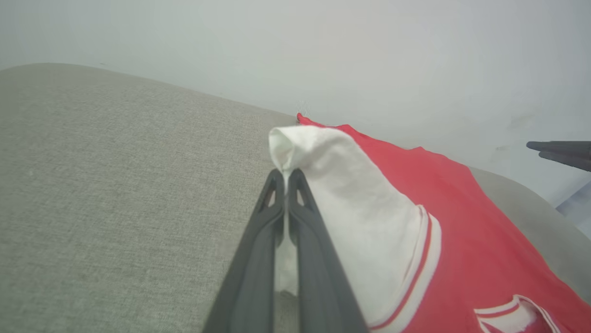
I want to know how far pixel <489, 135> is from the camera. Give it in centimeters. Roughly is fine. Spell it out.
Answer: Sixty-eight centimetres
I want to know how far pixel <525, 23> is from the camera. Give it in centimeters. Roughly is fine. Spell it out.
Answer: Fifty centimetres
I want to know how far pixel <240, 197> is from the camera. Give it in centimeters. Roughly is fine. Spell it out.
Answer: Twenty-two centimetres
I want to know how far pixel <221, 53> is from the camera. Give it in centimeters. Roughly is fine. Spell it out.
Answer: Fifty-one centimetres
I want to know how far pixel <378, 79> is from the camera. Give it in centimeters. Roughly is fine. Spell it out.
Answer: Fifty-six centimetres
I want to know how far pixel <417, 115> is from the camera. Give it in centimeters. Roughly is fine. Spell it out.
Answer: Sixty-three centimetres
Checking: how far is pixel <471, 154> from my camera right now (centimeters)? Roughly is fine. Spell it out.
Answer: Seventy-three centimetres
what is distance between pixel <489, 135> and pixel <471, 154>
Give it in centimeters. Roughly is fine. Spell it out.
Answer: Seven centimetres
